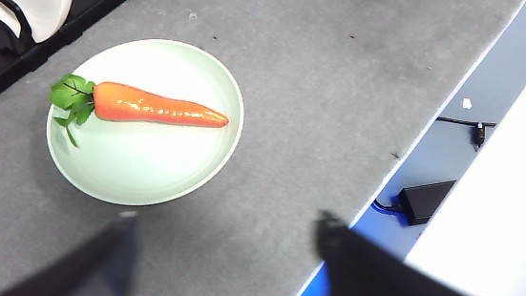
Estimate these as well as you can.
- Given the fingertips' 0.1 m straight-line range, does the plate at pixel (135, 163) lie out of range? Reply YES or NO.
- YES
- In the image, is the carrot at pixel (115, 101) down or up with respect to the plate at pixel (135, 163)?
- Up
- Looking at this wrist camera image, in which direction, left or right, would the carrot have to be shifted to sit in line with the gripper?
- Right
